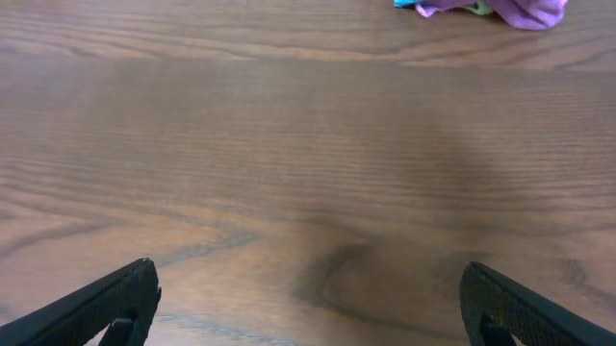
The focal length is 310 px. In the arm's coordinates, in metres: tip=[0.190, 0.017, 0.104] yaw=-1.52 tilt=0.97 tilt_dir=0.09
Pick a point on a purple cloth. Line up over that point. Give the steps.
Purple cloth: at (533, 14)
Spot straight below the gripper: (315, 323)
Error right in the image ~ 0.210 m
Error up in the image ~ 0.265 m
Image right, in the arm's axes = (cos(yaw), sin(yaw)) = (cos(-1.52), sin(-1.52)) = (0.051, -0.999)
Image up, in the arm's axes = (-sin(yaw), cos(yaw)) = (0.999, 0.051)
Move = error right * image right + error up * image up = 0.210 * (0.051, -0.999) + 0.265 * (0.999, 0.051) = (0.275, -0.196) m
New position = tip + move = (0.190, 0.017) + (0.275, -0.196) = (0.465, -0.179) m
Length of the move = sqrt(0.275**2 + (-0.196)**2) = 0.338 m
Lined up before the move (within 0.02 m)? 0.338 >= 0.02, so no
